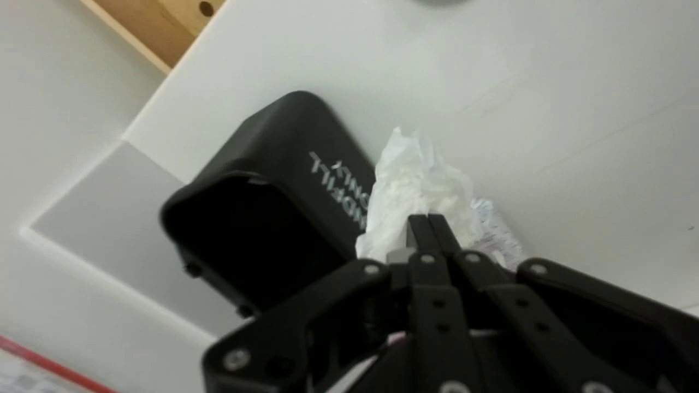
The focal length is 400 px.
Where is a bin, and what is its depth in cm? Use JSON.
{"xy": [295, 137], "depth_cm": 32.2}
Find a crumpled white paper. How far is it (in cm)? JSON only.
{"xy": [407, 180], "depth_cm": 18.3}
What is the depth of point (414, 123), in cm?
40.7
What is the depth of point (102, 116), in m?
0.483
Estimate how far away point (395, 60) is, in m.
0.369
